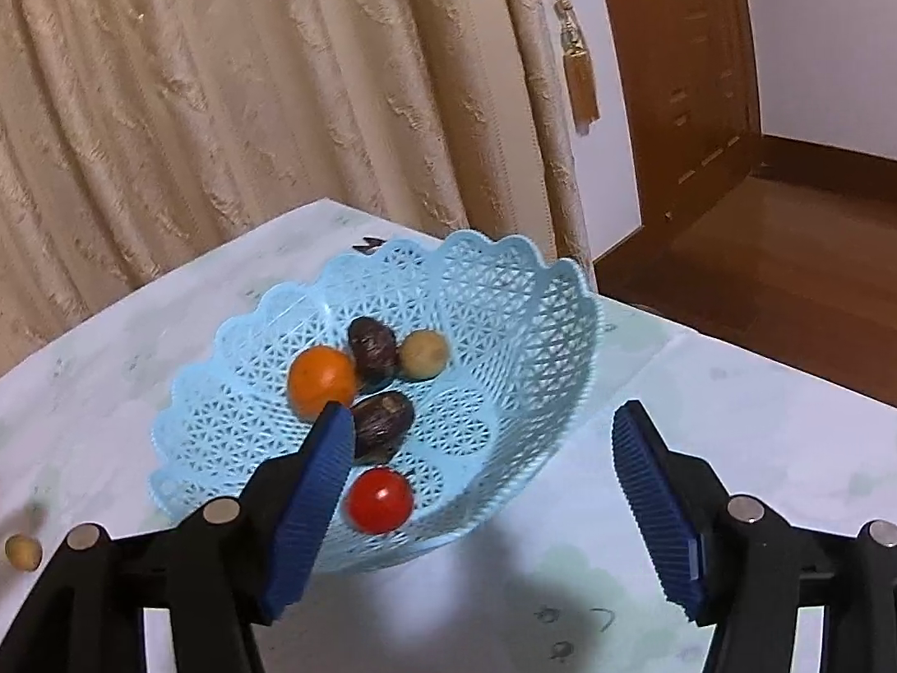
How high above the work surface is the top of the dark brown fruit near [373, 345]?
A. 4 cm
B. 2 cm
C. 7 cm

A

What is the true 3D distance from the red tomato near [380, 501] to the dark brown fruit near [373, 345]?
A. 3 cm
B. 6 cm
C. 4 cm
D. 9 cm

D

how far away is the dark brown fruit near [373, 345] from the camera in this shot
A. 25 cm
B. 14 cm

A

